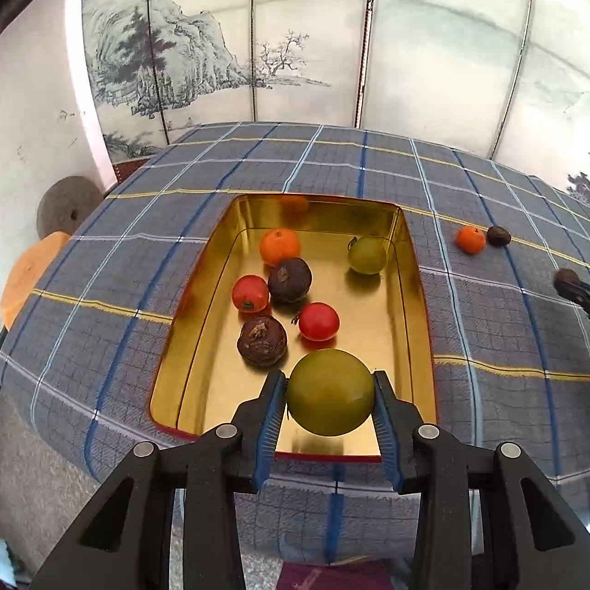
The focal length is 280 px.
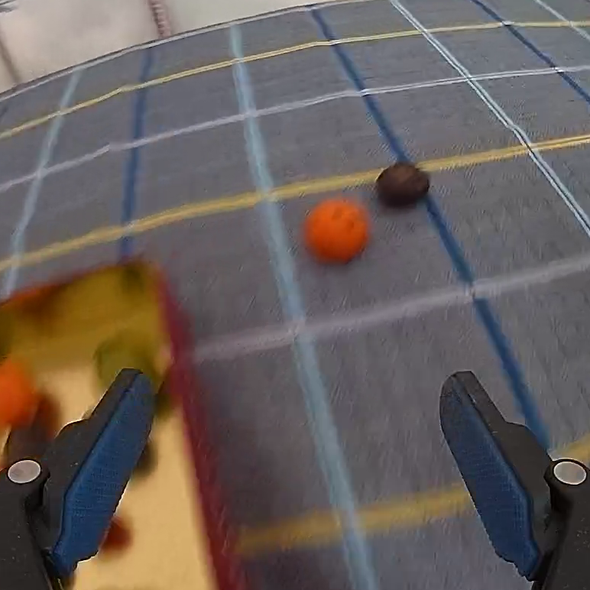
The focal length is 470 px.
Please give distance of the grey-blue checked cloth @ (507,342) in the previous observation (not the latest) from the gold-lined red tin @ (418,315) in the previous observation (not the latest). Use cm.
About 11.8 cm.
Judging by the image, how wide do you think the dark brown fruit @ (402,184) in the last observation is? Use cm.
About 3.5 cm.
